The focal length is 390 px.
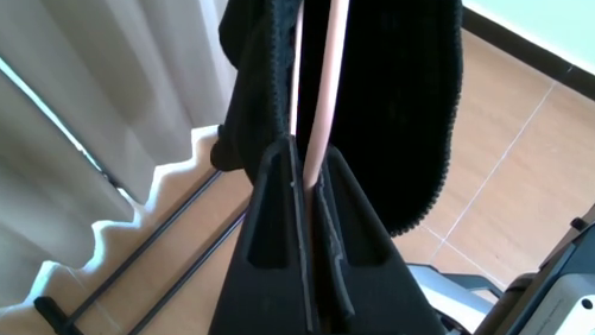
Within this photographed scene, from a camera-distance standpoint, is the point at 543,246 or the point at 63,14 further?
the point at 543,246

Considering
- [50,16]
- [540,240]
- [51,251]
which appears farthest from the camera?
[540,240]

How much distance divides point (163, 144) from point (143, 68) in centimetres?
31.4

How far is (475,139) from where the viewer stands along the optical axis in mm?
1328

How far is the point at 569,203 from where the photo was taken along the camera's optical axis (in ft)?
4.022

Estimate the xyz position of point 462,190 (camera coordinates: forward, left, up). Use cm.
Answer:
(124.3, -51.4, -7.2)

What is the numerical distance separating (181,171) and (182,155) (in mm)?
57

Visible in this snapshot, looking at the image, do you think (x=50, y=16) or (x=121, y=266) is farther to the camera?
(x=121, y=266)

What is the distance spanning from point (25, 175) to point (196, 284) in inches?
20.97

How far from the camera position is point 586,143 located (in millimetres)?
1325

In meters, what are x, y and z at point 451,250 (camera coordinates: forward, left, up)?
(1.155, -0.448, -0.241)

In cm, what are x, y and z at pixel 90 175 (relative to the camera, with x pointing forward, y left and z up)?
(94.4, 52.5, -1.9)

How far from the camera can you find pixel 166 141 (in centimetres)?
116.0

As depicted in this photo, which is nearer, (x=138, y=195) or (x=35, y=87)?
(x=35, y=87)

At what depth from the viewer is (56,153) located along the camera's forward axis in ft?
2.706

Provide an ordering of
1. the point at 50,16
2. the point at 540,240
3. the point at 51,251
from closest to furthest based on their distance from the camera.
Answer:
the point at 50,16 → the point at 51,251 → the point at 540,240

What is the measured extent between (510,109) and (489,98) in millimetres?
77

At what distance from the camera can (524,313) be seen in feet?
1.044

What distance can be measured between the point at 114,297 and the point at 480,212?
1119 mm

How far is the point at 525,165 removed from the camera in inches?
50.57

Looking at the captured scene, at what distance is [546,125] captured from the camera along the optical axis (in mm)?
1357

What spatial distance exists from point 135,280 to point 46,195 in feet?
1.197

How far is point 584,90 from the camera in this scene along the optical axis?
1395 millimetres
